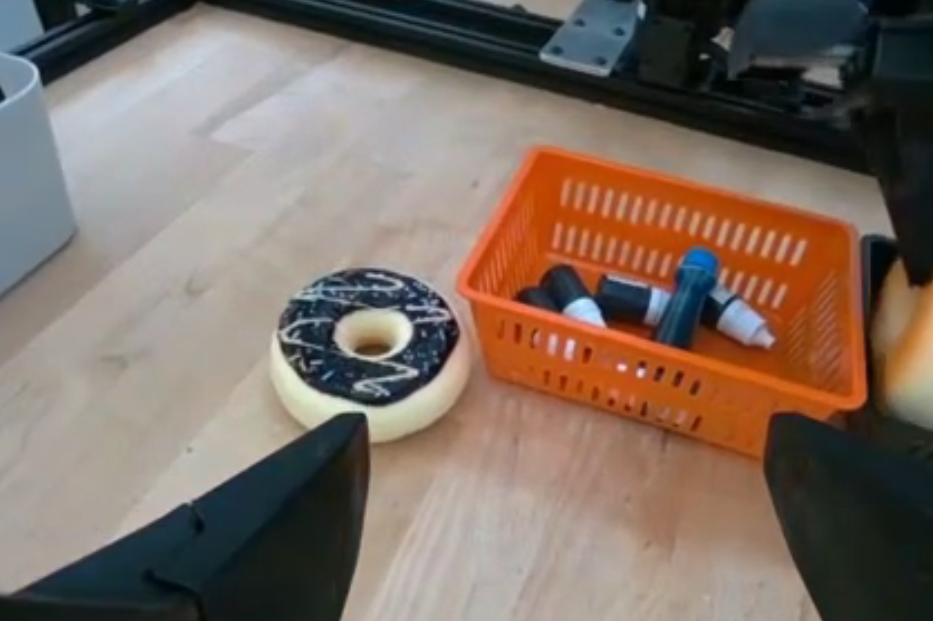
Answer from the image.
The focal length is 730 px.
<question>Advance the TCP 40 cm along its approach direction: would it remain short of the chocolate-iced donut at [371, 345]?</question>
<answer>no</answer>
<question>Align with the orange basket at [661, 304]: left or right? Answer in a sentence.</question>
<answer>Measured against the claw, the orange basket at [661, 304] lies right.</answer>
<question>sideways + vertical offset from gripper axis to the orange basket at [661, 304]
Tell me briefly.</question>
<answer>Go 6.4 cm to the right and 5.5 cm down.</answer>
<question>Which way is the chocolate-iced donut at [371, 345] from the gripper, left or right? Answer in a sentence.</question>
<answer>In this image, the chocolate-iced donut at [371, 345] sits on the gripper's left.</answer>
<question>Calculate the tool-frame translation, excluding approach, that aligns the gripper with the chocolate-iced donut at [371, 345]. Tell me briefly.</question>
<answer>Move 6.5 cm to the left and 6.3 cm down.</answer>
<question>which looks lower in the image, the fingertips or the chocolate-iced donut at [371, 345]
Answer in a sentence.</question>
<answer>The fingertips are lower in the image.</answer>
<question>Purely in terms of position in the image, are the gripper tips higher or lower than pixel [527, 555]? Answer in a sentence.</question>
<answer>In the image, the gripper tips appear higher than pixel [527, 555].</answer>
